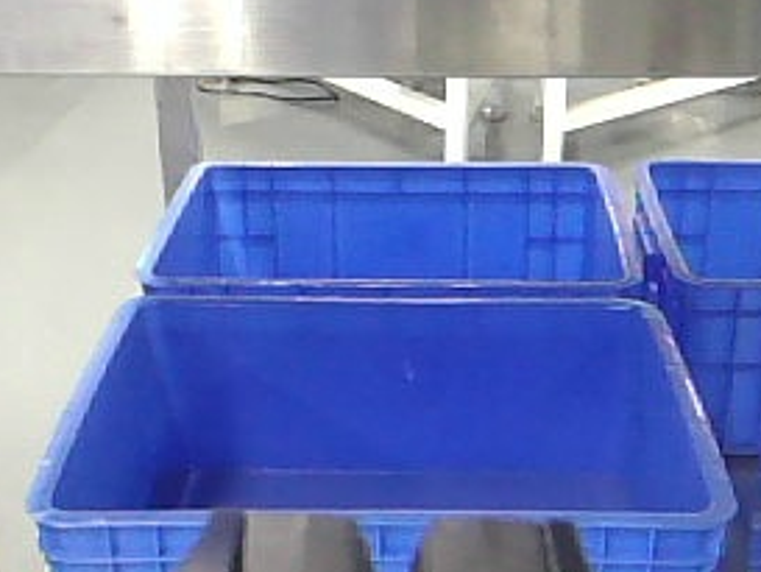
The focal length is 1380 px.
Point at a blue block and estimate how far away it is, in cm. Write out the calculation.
Pixel: (419, 230)
Endpoints: (160, 231), (628, 231)
Apparent span = 628 - 160 = 468 px
True span ~ 42.0 cm
Distance from the camera = focal length * true span / apparent span = 1380 * 42.0 / 468 = 123.8 cm
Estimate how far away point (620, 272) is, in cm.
121.8
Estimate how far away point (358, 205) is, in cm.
136.0
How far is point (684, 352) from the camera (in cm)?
106.8
